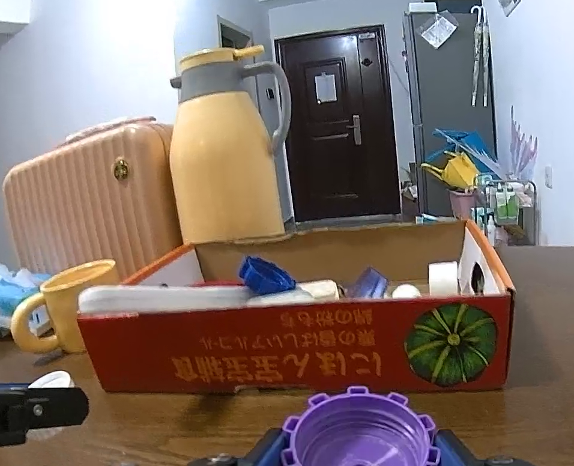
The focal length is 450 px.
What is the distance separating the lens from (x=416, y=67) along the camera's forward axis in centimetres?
282.2

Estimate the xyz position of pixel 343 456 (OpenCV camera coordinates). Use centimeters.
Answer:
(1.7, 7.1, 13.0)

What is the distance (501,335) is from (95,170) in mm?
544

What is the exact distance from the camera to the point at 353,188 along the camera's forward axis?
4796 mm

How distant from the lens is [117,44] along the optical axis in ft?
9.190

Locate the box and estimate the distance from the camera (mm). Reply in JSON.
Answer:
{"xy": [300, 357], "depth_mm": 287}

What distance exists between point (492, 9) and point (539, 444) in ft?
9.396

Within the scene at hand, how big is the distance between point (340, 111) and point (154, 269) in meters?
4.487

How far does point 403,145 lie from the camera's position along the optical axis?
179.54 inches

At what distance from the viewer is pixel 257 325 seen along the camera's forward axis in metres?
0.288

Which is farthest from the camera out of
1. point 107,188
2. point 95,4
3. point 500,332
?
point 95,4

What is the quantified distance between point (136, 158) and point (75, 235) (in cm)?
15.4

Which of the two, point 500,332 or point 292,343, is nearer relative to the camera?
point 500,332

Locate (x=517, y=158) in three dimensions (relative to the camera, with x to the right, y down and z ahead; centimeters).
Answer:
(118.8, -44.8, 213.4)

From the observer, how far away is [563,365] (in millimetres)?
271

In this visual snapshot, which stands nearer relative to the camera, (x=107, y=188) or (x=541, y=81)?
(x=107, y=188)

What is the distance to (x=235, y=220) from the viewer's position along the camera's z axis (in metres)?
0.566

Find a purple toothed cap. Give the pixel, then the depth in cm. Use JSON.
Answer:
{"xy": [360, 456], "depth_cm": 12.9}

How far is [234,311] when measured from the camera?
28.9 centimetres
